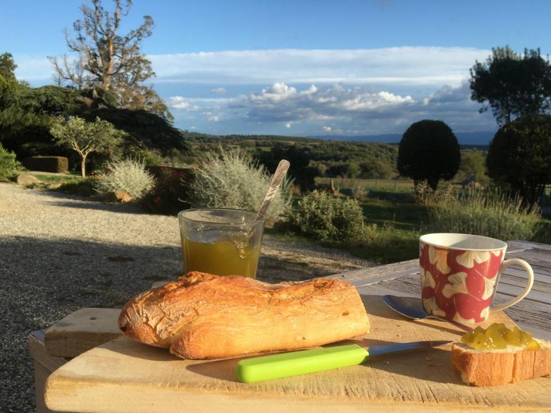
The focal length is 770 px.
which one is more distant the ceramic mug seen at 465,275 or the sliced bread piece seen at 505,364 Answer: the ceramic mug
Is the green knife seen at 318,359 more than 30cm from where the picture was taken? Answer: Yes.
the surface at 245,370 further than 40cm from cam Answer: Yes.
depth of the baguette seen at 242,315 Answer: Around 64.1cm.
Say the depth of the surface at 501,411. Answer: About 58.8cm from the camera.
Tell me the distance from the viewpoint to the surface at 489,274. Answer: Maybe 77.1cm.
